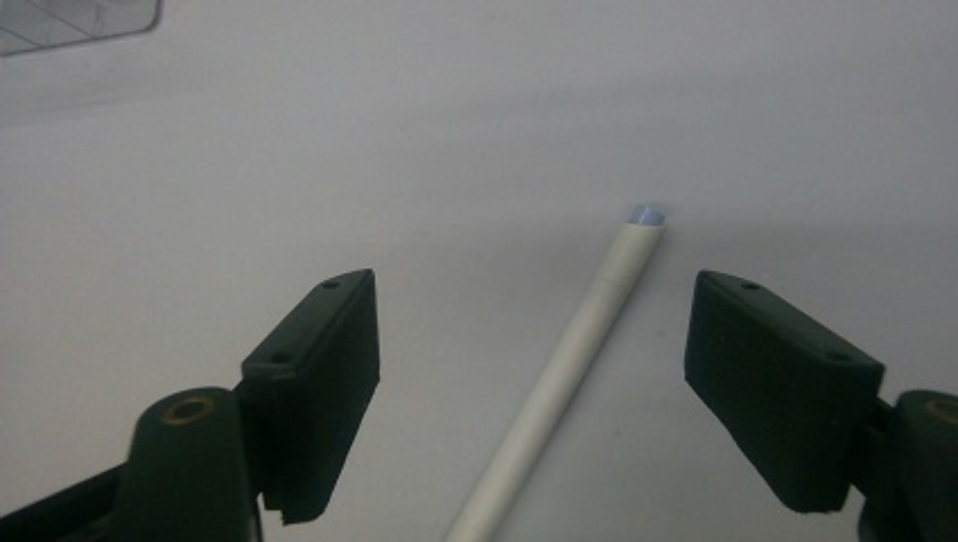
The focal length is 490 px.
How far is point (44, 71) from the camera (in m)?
0.28
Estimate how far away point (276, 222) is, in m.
0.21
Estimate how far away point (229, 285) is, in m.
0.21
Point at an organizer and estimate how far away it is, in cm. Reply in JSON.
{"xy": [71, 25], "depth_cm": 25.6}
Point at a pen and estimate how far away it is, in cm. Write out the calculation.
Pixel: (565, 364)
Edges: (545, 370), (576, 388)
Span in pixels = √((576 - 545)² + (388 - 370)²) = 36 px
True span ≈ 1.2 cm
Depth = focal length × true span / span in pixels = 490 × 1.2 / 36 = 16.3 cm
